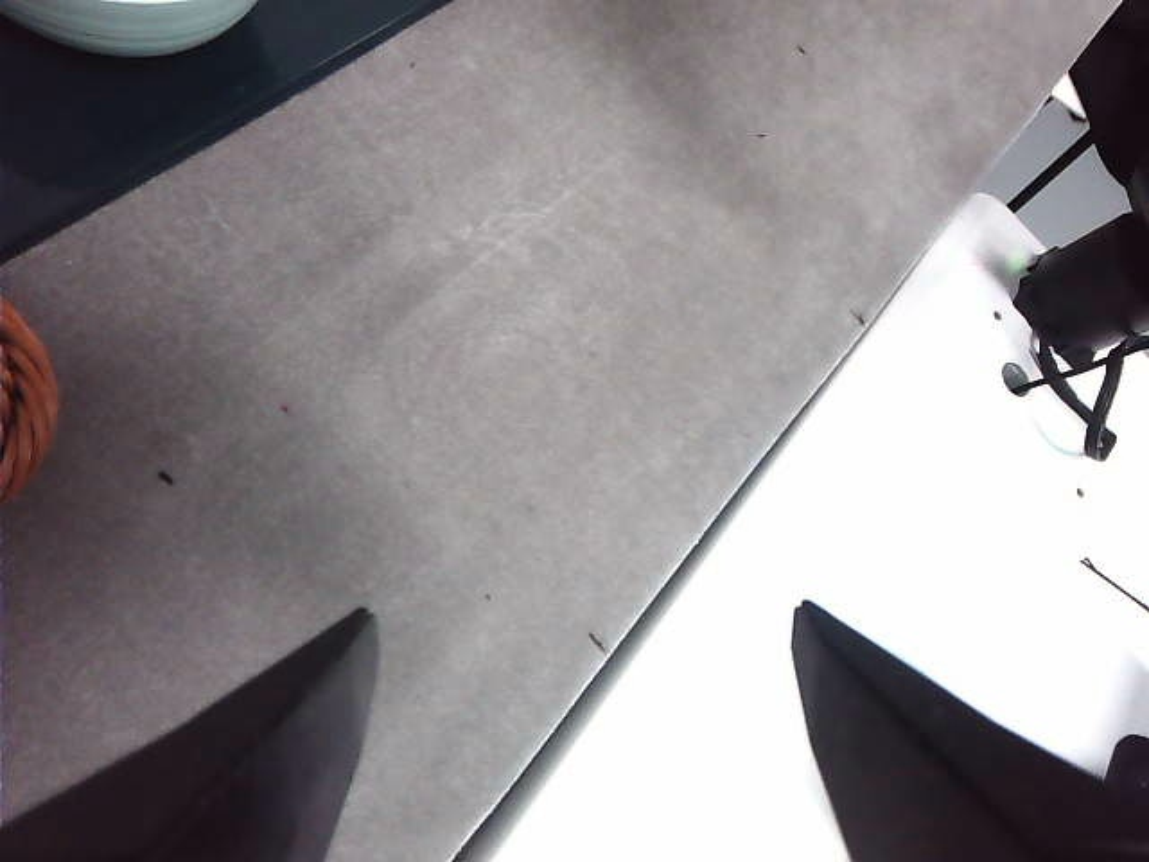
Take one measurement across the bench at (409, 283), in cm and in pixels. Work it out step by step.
Physical size ≈ 23.6 cm
Opposite edges: (226, 140), (710, 517)
Size in pixels = √((710 − 226)² + (517 − 140)²) = 614 px
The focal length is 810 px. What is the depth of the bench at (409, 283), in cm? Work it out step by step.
Depth = focal length × physical size ÷ size in pixels = 810 × 23.6 ÷ 614 = 31.1 cm
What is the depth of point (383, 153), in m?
0.326
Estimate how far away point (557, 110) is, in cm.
37.0
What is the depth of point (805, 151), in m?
0.430
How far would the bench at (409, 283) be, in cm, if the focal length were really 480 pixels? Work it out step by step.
Depth = focal length × physical size ÷ size in pixels = 480 × 23.6 ÷ 614 = 18.4 cm
